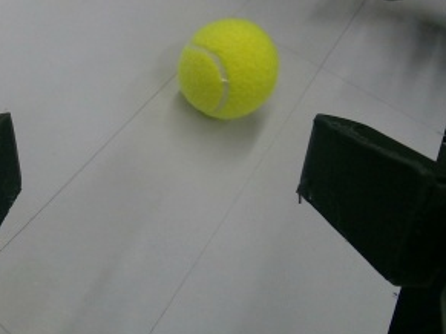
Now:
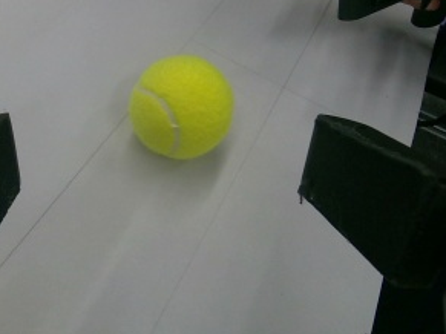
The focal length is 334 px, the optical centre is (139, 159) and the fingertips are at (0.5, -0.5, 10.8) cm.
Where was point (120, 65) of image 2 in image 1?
[165, 34]
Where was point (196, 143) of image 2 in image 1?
[243, 99]
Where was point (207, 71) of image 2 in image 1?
[258, 32]
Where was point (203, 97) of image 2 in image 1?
[253, 54]
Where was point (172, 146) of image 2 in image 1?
[219, 101]
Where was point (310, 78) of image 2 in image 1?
[347, 61]
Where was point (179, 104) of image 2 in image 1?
[230, 59]
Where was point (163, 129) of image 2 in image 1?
[212, 84]
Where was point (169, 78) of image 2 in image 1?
[222, 36]
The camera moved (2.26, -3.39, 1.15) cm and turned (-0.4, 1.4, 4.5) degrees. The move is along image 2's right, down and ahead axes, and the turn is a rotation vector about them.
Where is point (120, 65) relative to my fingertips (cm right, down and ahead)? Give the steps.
In image 1: (165, 34)
Lens distortion: small
With the camera's turn undone = (165, 34) rotated by (0.4, -1.4, -4.5) degrees = (147, 30)
Parallax in y = 30 - 65 = -35 px
Pixels from centre = 30 - 159 = -129 px
Depth = (focal length * move down - pixels from centre * move ahead) / parallax = (334 * (-3.39) - (-129) * 1.15) / (-35) = (-1132.26 - (-148.35)) / (-35) = -983.91 / (-35) = 28.1 cm
Right of the camera = (x - centre x) * depth / focal length = (120 - 139) * 28.1 / 334 = -1.6 cm
Down from the camera = (y - centre y) * depth / focal length = (65 - 159) * 28.1 / 334 = -7.9 cm
From the fingertips = (right, down, depth) - fingertips = (-1.6, -7.9, 28.1) - (0.5, -0.5, 10.8) = (-2.1, -7.4, 17.3) cm
Between the fingers? no
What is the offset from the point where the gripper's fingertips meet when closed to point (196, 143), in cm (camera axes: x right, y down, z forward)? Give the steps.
In image 1: (243, 99)
Lens distortion: small
With the camera's turn undone = (243, 99) rotated by (0.4, -1.4, -4.5) degrees = (229, 89)
Parallax in y = 89 - 143 = -54 px
Pixels from centre = 89 - 159 = -70 px
Depth = (focal length * move down - pixels from centre * move ahead) / parallax = (334 * (-3.39) - (-70) * 1.15) / (-54) = (-1132.26 - (-80.5)) / (-54) = -1051.76 / (-54) = 19.5 cm
Right of the camera = (x - centre x) * depth / focal length = (196 - 139) * 19.5 / 334 = 3.3 cm
Down from the camera = (y - centre y) * depth / focal length = (143 - 159) * 19.5 / 334 = -0.9 cm
From the fingertips = (right, down, depth) - fingertips = (3.3, -0.9, 19.5) - (0.5, -0.5, 10.8) = (2.8, -0.4, 8.7) cm
Between the fingers? no
